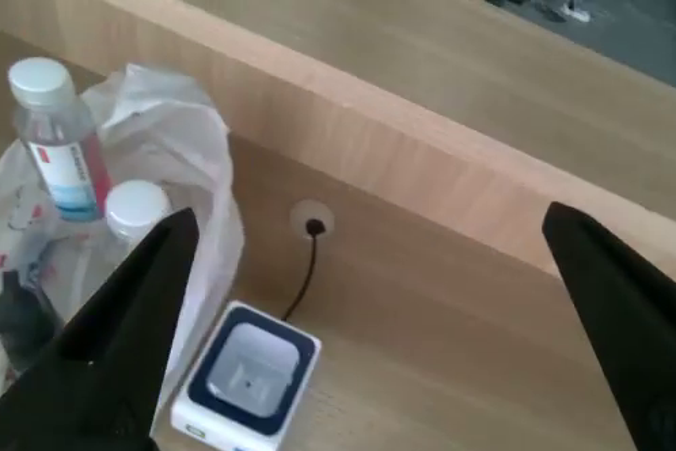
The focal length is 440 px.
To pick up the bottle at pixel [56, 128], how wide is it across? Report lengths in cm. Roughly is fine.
6 cm.
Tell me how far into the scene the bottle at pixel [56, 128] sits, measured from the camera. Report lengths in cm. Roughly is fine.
36 cm.
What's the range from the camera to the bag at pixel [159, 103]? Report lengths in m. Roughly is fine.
0.40 m.
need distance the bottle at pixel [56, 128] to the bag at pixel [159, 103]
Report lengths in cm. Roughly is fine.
9 cm.
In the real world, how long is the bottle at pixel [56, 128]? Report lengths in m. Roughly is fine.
0.15 m.
